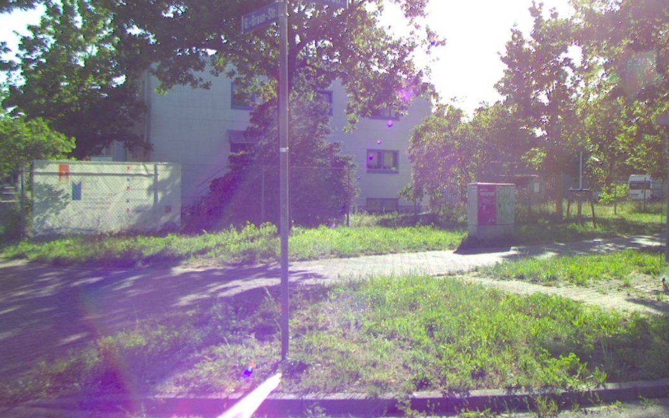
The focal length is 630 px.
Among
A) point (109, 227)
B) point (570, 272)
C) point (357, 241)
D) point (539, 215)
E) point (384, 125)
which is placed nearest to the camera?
point (570, 272)

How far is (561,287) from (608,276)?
4.76ft

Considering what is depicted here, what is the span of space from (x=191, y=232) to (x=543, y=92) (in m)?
20.6

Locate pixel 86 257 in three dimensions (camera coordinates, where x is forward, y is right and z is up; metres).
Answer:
(10.04, -3.88, -0.72)

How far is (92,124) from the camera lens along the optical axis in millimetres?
26307

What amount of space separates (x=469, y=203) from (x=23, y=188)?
10069 mm

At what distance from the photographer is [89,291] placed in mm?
7873

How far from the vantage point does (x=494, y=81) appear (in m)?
30.9

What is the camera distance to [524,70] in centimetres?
2830

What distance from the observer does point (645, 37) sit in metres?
12.9

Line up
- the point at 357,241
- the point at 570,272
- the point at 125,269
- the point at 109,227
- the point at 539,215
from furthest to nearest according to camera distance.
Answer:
the point at 539,215
the point at 109,227
the point at 357,241
the point at 570,272
the point at 125,269

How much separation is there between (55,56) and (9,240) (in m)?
14.4

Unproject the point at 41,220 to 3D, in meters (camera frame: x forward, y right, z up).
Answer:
(13.86, -6.33, -0.23)

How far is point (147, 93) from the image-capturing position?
28.5 m

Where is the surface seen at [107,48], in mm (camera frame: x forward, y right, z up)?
(13069, -4689, 3196)

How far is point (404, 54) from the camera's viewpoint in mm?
13577

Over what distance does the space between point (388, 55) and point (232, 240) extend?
20.5 ft

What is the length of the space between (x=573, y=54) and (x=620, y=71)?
13.9m

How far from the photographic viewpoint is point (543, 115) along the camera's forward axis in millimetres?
29505

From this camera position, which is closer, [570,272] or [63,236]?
[570,272]

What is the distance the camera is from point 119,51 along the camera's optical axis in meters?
13.3

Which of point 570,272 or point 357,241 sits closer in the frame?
point 570,272

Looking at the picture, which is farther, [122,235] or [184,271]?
[122,235]
